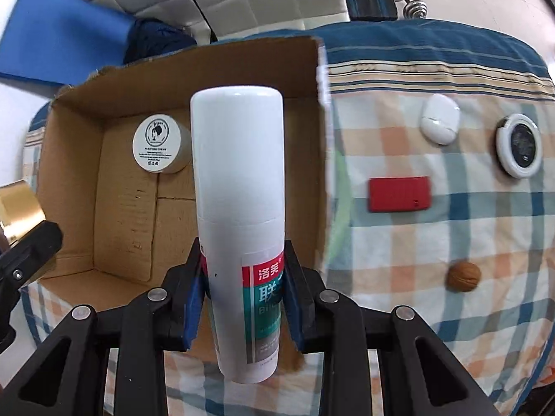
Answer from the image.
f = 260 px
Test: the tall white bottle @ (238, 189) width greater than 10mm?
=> Yes.
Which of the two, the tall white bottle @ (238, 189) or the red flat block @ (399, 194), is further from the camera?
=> red flat block
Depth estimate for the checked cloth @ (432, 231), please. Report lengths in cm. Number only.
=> 22.4
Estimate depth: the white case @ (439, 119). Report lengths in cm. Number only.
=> 22.7
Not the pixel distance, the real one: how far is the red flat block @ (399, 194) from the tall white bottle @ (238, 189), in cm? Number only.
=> 23.3
